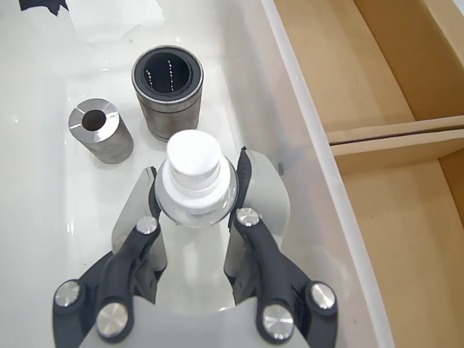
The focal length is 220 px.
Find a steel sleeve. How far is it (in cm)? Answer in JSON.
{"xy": [100, 131], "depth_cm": 16.3}
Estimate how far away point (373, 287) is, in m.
0.10
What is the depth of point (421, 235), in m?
0.20
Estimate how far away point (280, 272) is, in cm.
6.9
